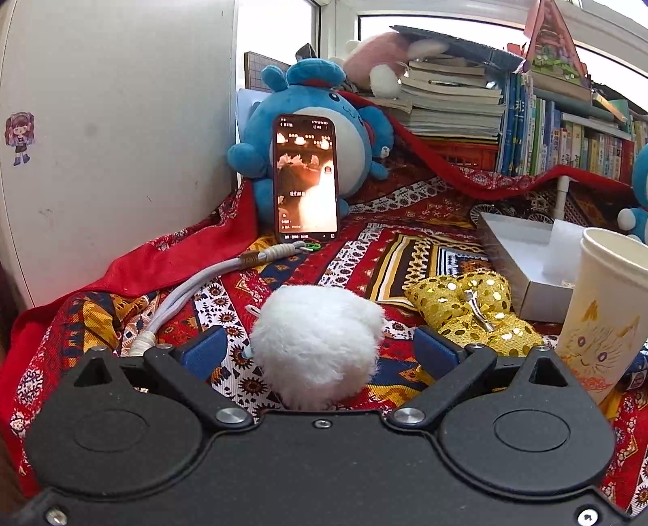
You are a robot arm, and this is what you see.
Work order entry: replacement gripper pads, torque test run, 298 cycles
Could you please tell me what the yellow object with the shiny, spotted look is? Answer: It looks like a yellow sequined bow with a metal clip.
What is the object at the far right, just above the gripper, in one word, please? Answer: Cup
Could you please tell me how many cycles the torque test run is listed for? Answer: 298 cycles
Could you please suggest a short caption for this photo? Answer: Colourful patterned cloth with assorted items
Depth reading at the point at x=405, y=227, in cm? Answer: 42.3
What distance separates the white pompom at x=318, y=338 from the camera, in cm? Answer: 14.1
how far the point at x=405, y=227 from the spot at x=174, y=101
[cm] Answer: 34.5
